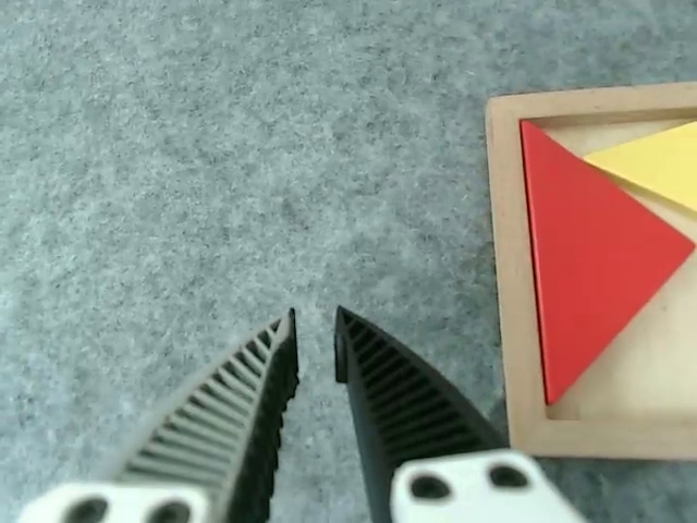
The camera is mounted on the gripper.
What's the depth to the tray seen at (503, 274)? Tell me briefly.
The tray seen at (503, 274) sits 6.4 inches from the camera.
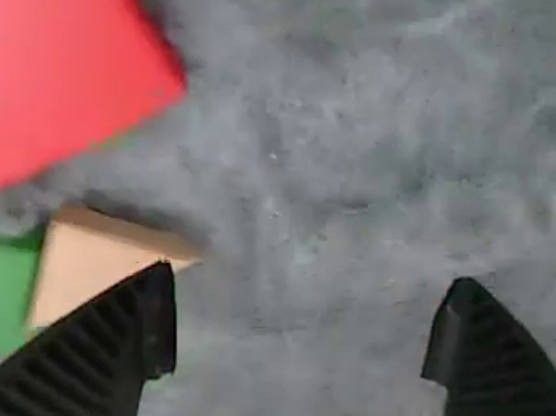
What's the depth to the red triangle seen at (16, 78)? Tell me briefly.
The red triangle seen at (16, 78) sits 5.6 inches from the camera.
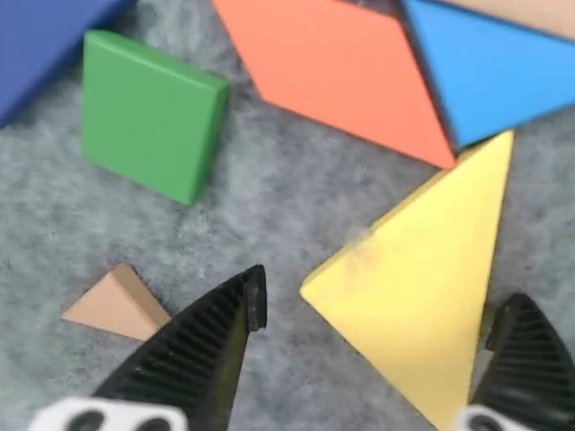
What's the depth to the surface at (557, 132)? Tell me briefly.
The surface at (557, 132) sits 3.7 inches from the camera.
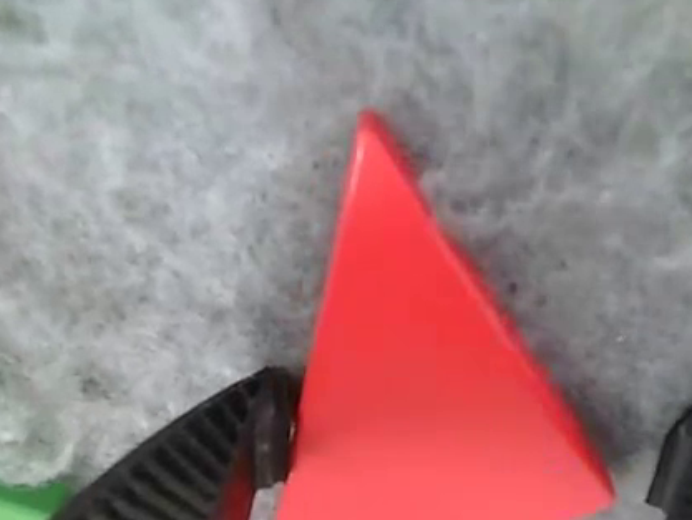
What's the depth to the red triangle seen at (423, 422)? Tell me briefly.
The red triangle seen at (423, 422) sits 4.2 inches from the camera.
